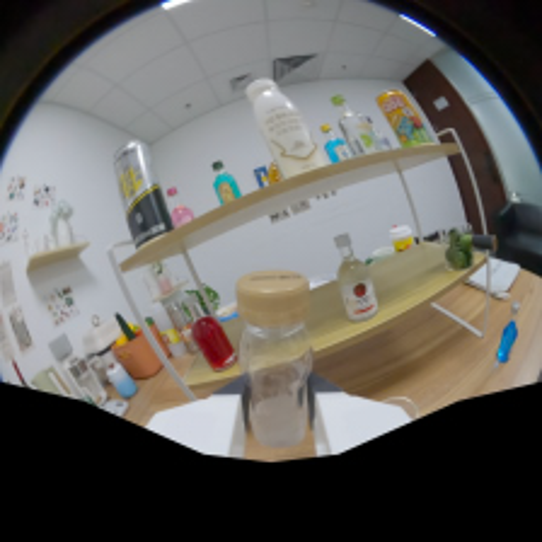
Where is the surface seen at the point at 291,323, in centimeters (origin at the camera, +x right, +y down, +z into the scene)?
(0.9, 2.2, 9.0)

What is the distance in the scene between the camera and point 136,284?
1191 millimetres

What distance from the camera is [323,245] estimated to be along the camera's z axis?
6.634 ft

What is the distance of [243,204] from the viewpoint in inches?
7.12

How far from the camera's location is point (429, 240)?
0.609 meters

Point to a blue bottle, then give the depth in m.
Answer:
(226,185), 0.298 m

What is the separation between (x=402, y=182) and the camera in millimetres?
349

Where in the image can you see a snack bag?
(405,117)

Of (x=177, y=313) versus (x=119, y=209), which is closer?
(x=177, y=313)

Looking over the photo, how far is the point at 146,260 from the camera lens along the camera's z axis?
0.211 meters

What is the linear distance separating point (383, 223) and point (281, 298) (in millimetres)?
2266

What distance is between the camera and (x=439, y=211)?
6.185 ft

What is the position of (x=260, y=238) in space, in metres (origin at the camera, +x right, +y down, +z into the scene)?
(-0.106, -0.330, 2.023)

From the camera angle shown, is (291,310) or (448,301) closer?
(291,310)

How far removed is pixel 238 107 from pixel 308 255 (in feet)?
5.896

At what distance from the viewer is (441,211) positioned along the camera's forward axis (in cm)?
188.3

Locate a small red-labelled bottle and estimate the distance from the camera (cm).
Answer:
(354, 286), 21.2 cm

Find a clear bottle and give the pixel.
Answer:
(277,368)

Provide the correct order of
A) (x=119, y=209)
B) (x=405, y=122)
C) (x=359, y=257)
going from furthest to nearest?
(x=359, y=257)
(x=119, y=209)
(x=405, y=122)

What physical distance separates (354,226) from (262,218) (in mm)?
917

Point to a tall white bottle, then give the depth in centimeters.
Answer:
(281, 122), 17.9 centimeters

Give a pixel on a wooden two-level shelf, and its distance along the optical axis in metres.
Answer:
(400, 296), 0.232 metres

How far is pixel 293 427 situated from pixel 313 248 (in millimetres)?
1991
